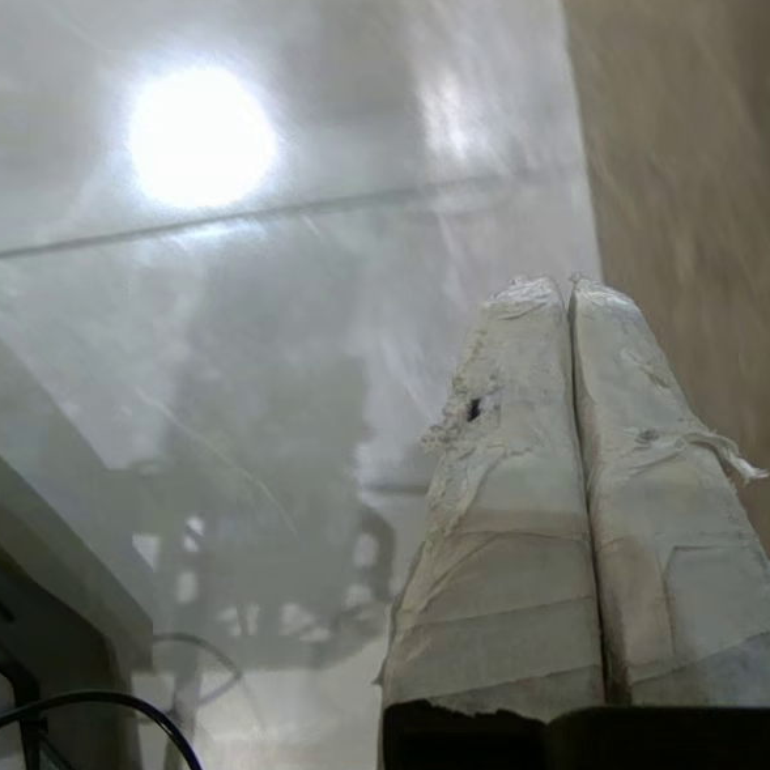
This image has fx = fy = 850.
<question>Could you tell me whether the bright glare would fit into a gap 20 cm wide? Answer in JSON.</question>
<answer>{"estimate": true}</answer>
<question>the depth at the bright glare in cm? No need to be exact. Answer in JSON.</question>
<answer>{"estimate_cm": 60}</answer>
